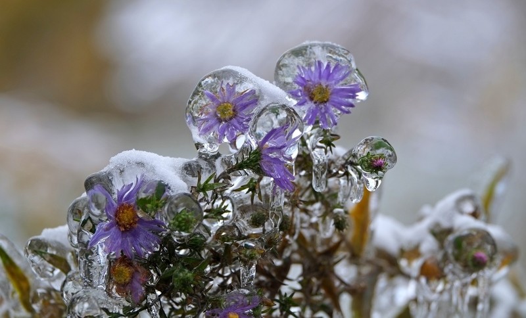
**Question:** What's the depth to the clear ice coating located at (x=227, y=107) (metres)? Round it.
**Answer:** 0.37

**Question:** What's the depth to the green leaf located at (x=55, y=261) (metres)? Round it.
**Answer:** 0.41

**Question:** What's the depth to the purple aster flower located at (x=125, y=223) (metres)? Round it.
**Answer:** 0.35

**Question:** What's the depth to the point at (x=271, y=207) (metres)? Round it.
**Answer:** 0.38

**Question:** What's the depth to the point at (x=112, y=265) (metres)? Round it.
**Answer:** 0.36

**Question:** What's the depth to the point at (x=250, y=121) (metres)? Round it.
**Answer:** 0.36

